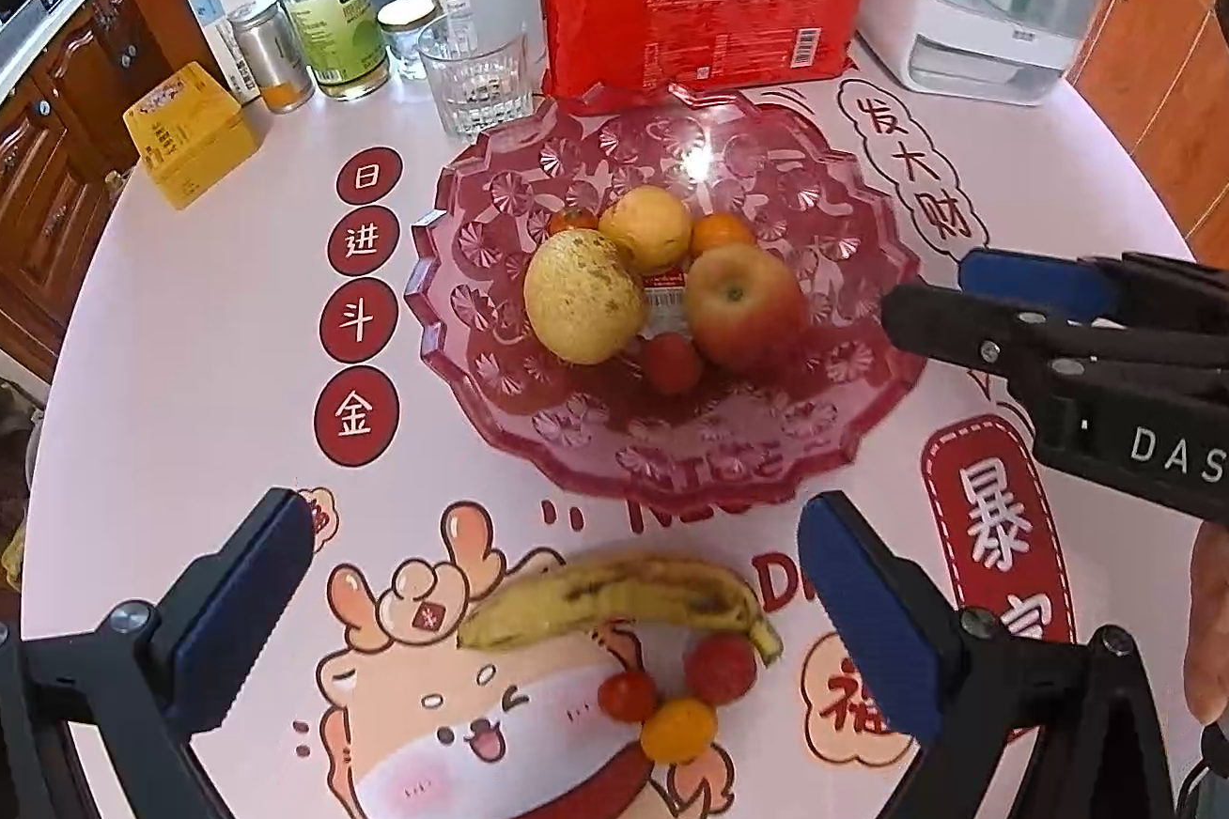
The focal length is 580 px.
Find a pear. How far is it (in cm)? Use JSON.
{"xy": [583, 298], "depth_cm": 27.4}
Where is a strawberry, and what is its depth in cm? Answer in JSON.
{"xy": [671, 363], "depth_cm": 28.8}
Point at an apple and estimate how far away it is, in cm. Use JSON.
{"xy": [743, 307], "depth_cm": 27.3}
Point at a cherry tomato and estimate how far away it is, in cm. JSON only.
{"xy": [629, 694], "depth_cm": 21.8}
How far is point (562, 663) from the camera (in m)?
0.246
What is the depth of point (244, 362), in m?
0.345
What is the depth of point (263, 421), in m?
0.323
